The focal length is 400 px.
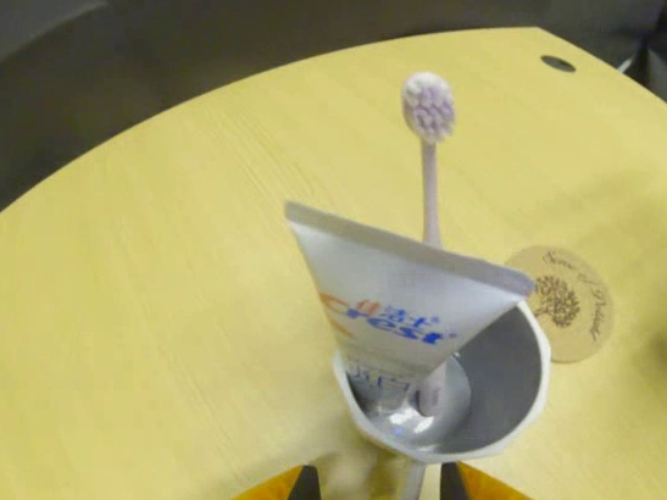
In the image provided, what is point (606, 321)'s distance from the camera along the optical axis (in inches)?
8.38

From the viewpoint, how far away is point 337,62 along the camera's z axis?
0.443m

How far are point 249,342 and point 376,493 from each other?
0.128 m

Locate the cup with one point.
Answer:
(501, 389)

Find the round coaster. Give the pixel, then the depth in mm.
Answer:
(576, 303), 223 mm

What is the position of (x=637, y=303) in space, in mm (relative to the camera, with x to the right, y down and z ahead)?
(222, 36, 218)

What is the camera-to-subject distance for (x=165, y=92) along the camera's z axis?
42.4 cm

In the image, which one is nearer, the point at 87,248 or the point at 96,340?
the point at 96,340

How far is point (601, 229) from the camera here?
259mm

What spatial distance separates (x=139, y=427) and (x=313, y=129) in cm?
31.3

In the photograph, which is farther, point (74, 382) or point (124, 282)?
point (124, 282)

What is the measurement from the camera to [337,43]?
48.0 centimetres

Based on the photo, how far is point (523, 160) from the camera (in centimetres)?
30.9

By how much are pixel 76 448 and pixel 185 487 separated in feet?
0.311

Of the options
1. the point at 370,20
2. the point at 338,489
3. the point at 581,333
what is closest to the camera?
the point at 338,489

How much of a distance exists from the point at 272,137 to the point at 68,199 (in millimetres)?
228

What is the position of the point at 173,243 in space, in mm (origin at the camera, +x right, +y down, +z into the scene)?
(-125, -10, 285)

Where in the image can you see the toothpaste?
(400, 307)

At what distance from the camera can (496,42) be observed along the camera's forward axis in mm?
484

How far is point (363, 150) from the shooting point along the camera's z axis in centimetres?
32.7
